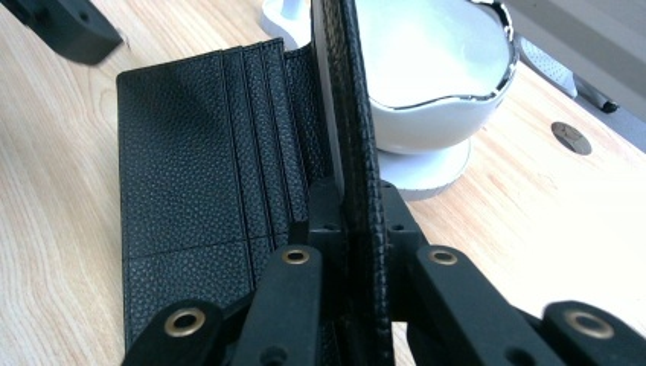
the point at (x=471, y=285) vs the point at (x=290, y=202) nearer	The point at (x=471, y=285)
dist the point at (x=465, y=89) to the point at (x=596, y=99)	189.1 cm
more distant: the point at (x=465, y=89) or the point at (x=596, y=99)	The point at (x=596, y=99)
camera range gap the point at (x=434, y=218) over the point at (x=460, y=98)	6.5 cm
